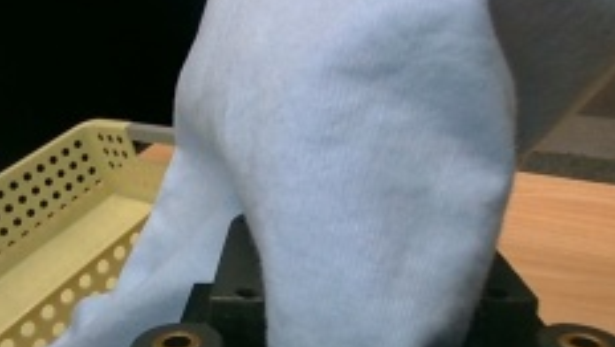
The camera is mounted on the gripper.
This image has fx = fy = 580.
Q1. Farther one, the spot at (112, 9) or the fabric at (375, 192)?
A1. The spot at (112, 9), I'd say.

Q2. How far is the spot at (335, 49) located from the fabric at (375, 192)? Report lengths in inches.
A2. ~0.8 inches

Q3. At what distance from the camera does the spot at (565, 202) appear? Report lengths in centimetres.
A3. Approximately 42.5 centimetres.

